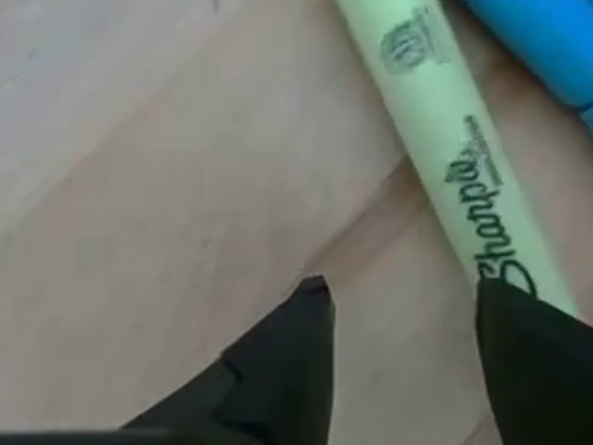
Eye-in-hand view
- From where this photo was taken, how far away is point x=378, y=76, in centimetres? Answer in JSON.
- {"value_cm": 12.1}
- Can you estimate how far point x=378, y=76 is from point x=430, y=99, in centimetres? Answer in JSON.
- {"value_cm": 1.2}
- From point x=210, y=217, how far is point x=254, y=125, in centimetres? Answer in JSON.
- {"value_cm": 2.2}
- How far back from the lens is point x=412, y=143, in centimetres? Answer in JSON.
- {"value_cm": 12.1}
